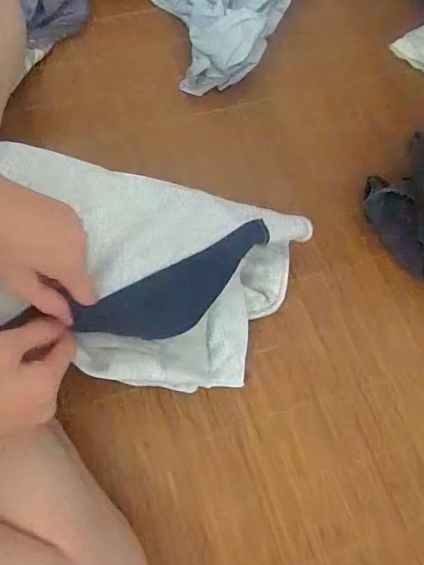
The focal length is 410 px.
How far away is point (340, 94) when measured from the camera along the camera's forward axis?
59.1 cm

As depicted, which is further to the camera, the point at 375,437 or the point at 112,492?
the point at 375,437

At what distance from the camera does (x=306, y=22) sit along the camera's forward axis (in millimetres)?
617

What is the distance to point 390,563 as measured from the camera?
18.23 inches

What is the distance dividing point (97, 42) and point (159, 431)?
50.6 cm

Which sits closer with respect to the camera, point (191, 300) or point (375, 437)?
point (191, 300)

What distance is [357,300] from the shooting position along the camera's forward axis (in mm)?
514

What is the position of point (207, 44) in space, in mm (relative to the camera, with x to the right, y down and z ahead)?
(-8, -316, 514)

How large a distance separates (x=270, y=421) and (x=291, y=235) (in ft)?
0.637

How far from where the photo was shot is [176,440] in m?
0.441

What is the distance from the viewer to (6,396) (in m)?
0.287

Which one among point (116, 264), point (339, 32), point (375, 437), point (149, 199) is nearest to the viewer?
point (116, 264)

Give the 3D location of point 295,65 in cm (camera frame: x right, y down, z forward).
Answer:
(11.6, -31.8, 58.8)

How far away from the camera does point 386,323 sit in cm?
51.3

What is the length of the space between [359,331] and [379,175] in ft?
0.677

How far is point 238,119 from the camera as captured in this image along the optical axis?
54.7cm

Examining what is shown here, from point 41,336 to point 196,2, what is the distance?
491mm

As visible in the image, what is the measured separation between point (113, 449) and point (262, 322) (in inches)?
8.07

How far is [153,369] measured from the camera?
390mm

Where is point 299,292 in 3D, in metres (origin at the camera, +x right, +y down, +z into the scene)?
(0.093, 0.006, 0.500)

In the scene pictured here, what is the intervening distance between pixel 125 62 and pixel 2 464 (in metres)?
0.501

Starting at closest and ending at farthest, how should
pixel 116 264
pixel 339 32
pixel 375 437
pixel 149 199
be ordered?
pixel 116 264, pixel 149 199, pixel 375 437, pixel 339 32

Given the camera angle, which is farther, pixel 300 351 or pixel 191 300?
pixel 300 351
